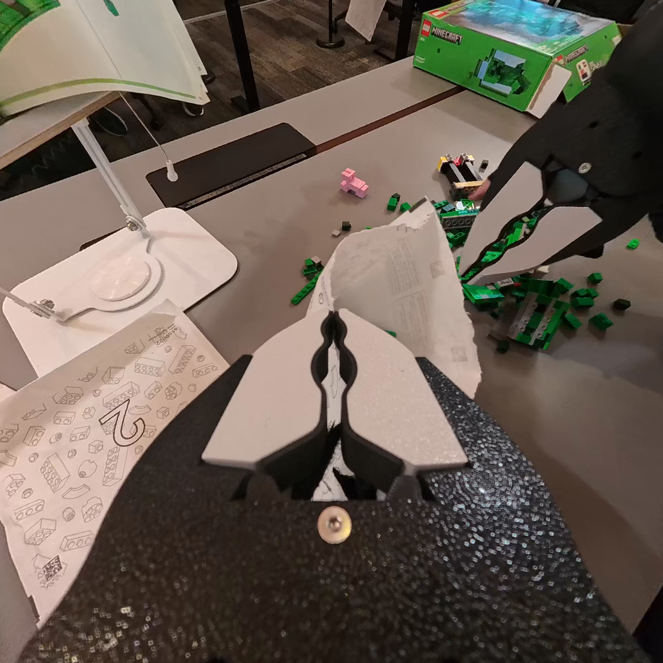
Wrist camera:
<question>Judging from the image, how far is the green cardboard box @ (509, 53) from the flat printed paper bag @ (89, 412), in cm?</question>
<answer>78</answer>
<question>distance from camera to the flat printed paper bag @ (89, 412), in cm?</question>
<answer>25</answer>
<question>checking depth order, the torn white paper bag @ (394, 286) or pixel (221, 151) nearer the camera?</question>
<answer>torn white paper bag @ (394, 286)</answer>
<question>From where this photo was taken, how far away is the green cardboard box @ (509, 53), in cm?</question>
<answer>47</answer>
<question>Checking: how far is pixel (418, 289) from my camera right now, in cm?</question>
<answer>16</answer>
<question>Camera distance of pixel (417, 338), in cm?</question>
<answer>16</answer>
<question>distance from camera to pixel (180, 162), in cm?</question>
<answer>44</answer>
<question>Between the torn white paper bag @ (394, 286) and pixel (17, 471), what's the distance, in cm?</question>
<answer>34</answer>
